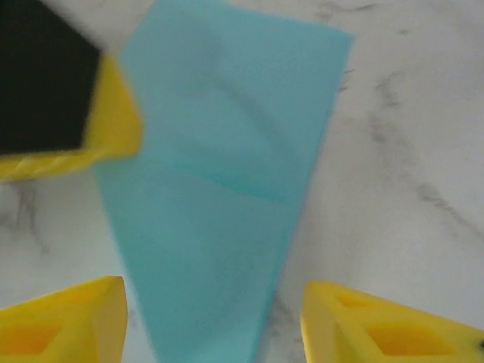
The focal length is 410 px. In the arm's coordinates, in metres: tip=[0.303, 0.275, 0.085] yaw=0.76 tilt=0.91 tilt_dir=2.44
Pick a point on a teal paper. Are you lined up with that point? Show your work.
Teal paper: pixel (235, 85)
Spot straight below the gripper: (242, 320)
Gap right in the image ≈ -0.001 m
Gap up in the image ≈ 0.105 m
Image right, in the arm's axes = (cos(yaw), sin(yaw)) = (cos(0.76), sin(0.76)) = (0.725, 0.689)
Image up, in the arm's axes = (-sin(yaw), cos(yaw)) = (-0.689, 0.725)
Move = gap right × image right + gap up × image up = -0.001 × (0.725, 0.689) + 0.105 × (-0.689, 0.725) = (-0.073, 0.075) m
Goal = tip + move = (0.303, 0.275) + (-0.073, 0.075) = (0.230, 0.350) m
Distance to move = √((-0.073)² + 0.075²) = 0.105 m
Lined up (within 0.02 m)? 0.105 ≥ 0.02, so no
